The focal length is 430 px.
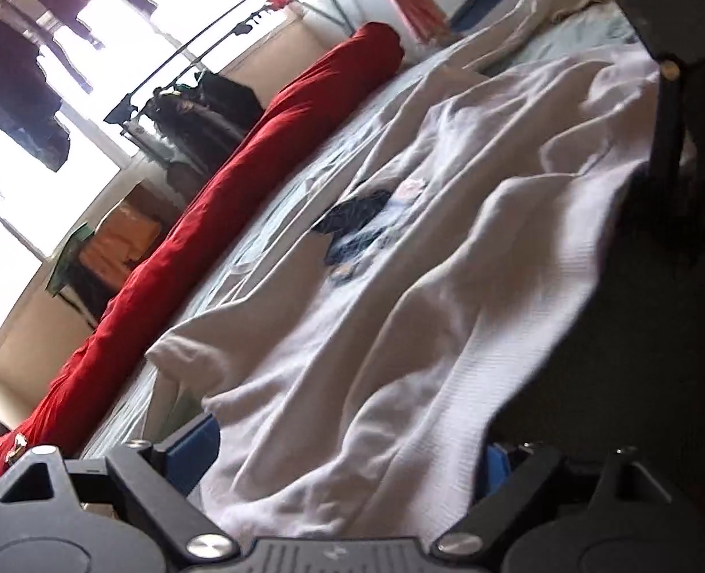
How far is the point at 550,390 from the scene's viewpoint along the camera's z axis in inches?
5.22

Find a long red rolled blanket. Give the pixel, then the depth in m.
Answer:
[237, 209], 0.848 m

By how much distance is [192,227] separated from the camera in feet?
2.72

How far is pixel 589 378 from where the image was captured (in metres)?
0.12

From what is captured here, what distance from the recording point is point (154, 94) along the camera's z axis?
164.9 cm

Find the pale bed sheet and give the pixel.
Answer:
(282, 204)

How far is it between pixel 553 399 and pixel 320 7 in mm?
3072

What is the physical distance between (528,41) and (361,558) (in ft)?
1.76

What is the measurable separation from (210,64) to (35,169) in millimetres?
1351

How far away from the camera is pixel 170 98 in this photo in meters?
1.64

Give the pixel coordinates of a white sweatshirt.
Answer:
(397, 289)

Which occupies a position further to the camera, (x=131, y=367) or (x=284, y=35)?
(x=284, y=35)

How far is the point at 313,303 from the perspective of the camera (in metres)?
0.31

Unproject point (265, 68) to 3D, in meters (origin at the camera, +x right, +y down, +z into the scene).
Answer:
(-0.590, -1.537, 2.673)

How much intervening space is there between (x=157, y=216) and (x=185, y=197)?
273 mm

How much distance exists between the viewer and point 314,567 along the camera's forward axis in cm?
5.5

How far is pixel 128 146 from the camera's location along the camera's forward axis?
2.38 meters

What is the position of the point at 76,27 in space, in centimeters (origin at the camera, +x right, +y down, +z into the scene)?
(-150.8, -150.1, 169.6)

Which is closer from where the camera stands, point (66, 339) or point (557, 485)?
point (557, 485)

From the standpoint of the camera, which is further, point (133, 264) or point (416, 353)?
point (133, 264)
